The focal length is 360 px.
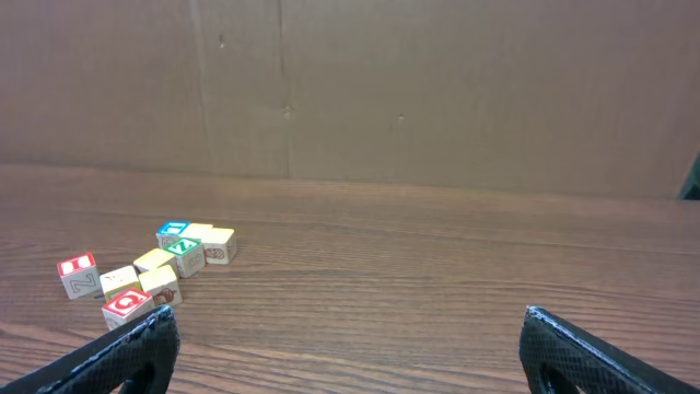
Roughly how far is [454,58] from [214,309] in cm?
47.5

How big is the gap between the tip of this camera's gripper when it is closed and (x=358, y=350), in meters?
0.238

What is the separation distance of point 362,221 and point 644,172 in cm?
48.3

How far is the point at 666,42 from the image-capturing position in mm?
499

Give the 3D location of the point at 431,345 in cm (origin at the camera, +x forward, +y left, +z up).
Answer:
(31.6, -7.6, -13.4)

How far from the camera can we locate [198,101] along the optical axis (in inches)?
24.15

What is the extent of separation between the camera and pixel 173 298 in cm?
35.2

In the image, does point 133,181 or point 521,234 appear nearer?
point 521,234

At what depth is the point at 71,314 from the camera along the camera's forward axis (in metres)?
0.344

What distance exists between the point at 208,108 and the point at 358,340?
0.481 meters

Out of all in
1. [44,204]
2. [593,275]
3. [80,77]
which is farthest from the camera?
[80,77]

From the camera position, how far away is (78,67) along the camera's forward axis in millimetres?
616

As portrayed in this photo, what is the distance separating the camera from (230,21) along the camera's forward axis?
1.816ft

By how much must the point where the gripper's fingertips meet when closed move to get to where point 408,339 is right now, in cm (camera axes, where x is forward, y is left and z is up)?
(22.6, -5.6, -9.6)

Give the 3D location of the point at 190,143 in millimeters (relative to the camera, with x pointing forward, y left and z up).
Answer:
(649, 286, 94)

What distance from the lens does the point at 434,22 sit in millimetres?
522

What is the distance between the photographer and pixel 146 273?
1.164 feet

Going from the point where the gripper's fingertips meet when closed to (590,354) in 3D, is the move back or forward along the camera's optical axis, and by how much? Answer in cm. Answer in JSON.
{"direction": "back", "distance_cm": 2.6}

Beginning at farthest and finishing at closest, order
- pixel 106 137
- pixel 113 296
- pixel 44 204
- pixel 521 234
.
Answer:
pixel 106 137, pixel 44 204, pixel 521 234, pixel 113 296

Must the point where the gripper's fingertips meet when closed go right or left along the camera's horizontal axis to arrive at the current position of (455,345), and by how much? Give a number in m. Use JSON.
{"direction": "right", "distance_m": 0.098}

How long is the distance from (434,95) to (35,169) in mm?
760

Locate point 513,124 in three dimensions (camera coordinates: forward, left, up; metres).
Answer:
(0.571, -0.269, 0.115)

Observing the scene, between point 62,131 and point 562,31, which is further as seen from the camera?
point 62,131

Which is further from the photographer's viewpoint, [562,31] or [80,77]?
[80,77]

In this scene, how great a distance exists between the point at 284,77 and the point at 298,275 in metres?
0.337

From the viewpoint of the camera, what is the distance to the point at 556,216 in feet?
1.759

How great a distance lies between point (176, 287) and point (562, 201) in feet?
1.893
